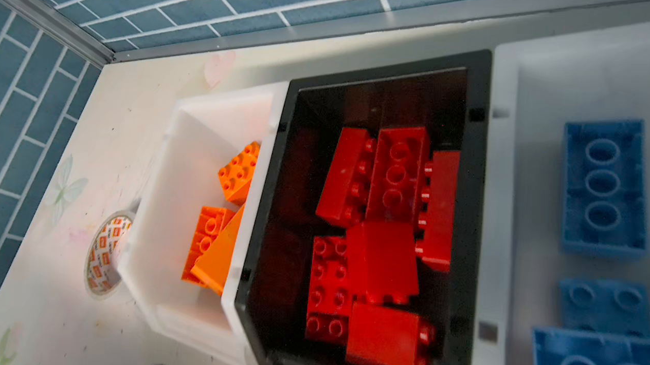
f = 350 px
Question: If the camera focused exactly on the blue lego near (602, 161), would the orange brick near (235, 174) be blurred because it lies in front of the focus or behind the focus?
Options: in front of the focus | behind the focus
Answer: behind the focus

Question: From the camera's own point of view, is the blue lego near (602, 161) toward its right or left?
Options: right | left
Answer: right

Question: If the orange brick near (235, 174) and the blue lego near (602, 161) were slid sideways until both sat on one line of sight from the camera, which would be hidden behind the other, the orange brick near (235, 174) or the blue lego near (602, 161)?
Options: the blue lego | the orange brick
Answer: the orange brick

